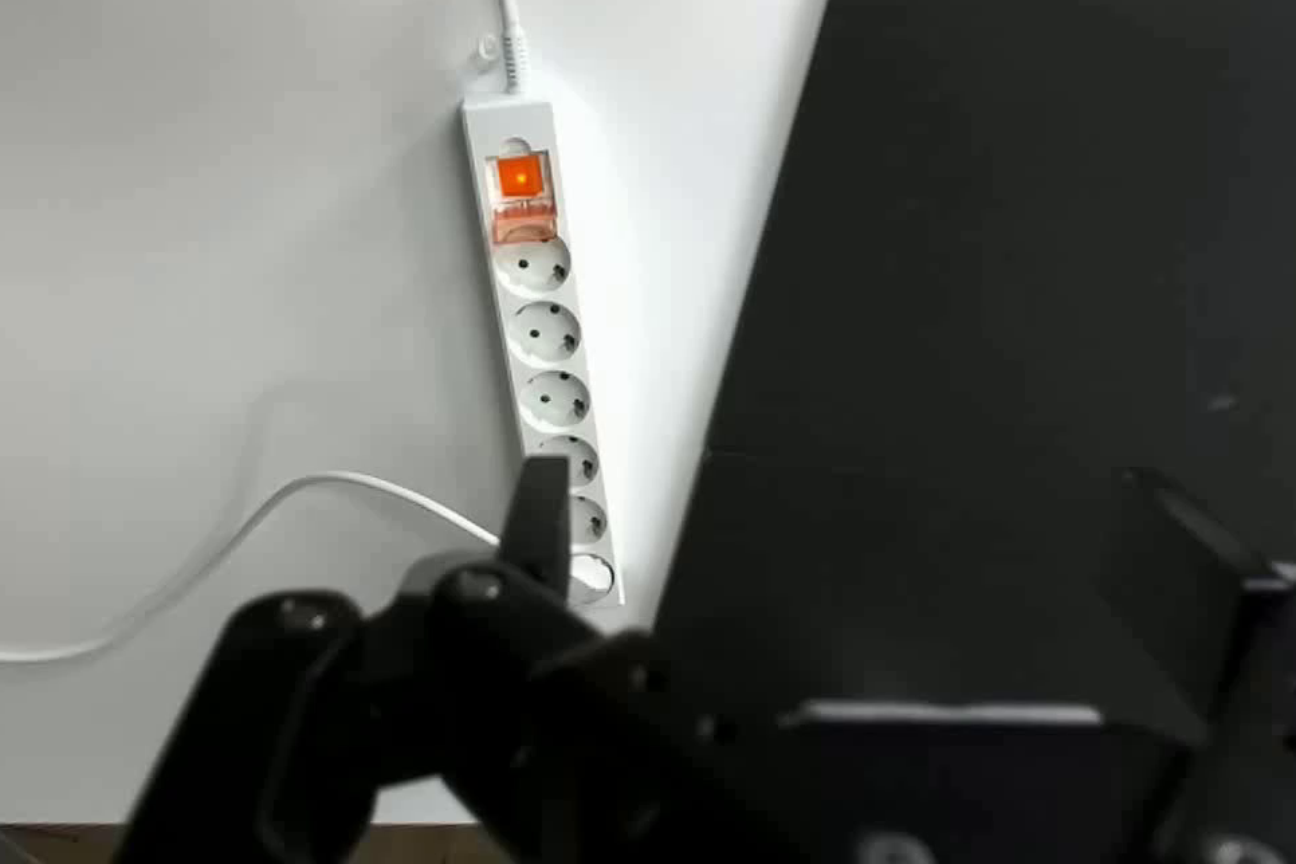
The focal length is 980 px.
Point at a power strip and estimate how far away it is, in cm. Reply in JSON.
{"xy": [509, 121], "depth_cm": 50.3}
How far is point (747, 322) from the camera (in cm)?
60.1
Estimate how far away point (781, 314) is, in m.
0.600
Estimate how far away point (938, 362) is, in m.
0.625
